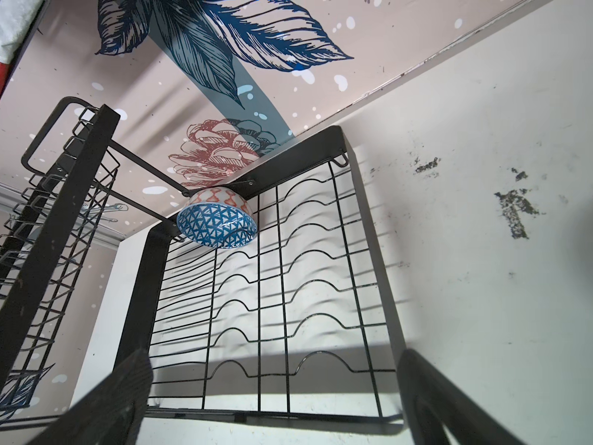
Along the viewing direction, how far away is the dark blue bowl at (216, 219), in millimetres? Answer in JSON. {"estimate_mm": 365}
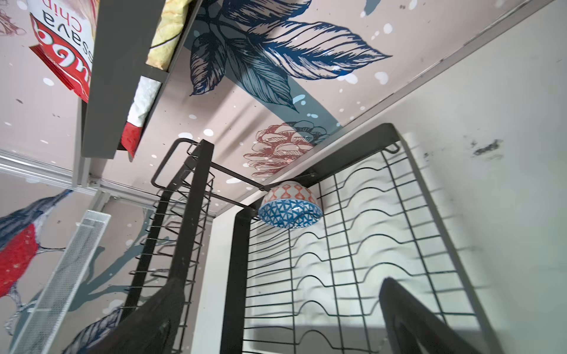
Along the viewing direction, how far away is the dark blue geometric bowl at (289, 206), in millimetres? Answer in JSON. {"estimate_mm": 375}
